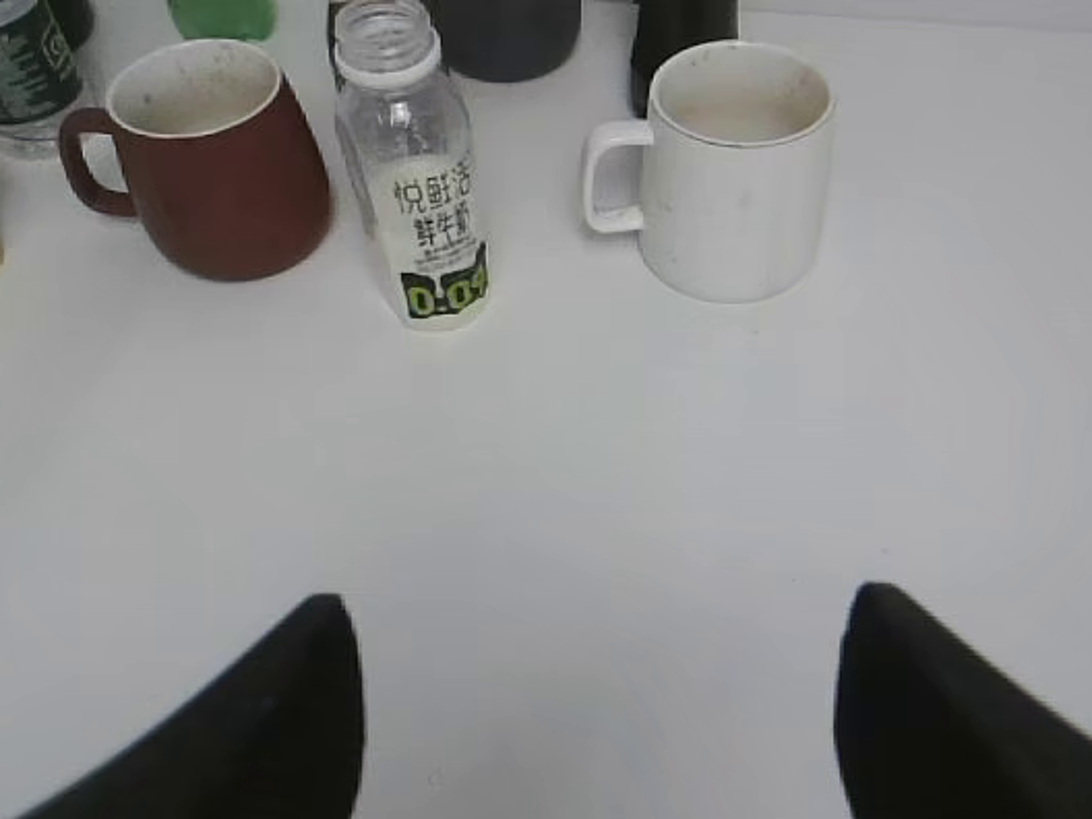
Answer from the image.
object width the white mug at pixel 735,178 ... 10.8 cm
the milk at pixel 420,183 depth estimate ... 40.4 cm
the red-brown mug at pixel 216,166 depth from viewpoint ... 43.9 cm
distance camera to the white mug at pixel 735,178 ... 43.0 cm
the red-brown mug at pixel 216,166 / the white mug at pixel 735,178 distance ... 22.3 cm
